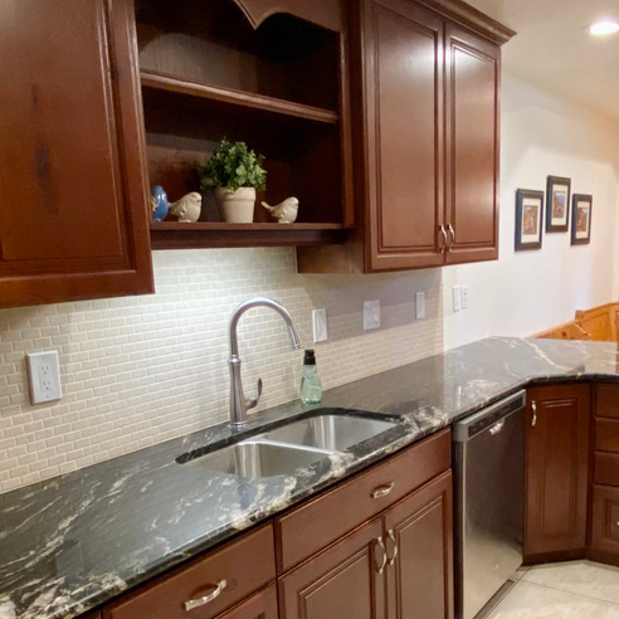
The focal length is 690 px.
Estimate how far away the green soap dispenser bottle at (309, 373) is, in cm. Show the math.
Edges: (311, 349), (311, 405)
Actual span ~ 19.1 cm
Apparent span = 405 - 349 = 56 px
Distance from the camera = focal length * actual span / apparent span = 690 * 19.1 / 56 = 235.3 cm
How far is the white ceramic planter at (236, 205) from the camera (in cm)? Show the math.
Edges: (215, 196), (257, 196)
Actual span ~ 11.4 cm
Apparent span = 257 - 215 = 42 px
Distance from the camera = focal length * actual span / apparent span = 690 * 11.4 / 42 = 187.3 cm
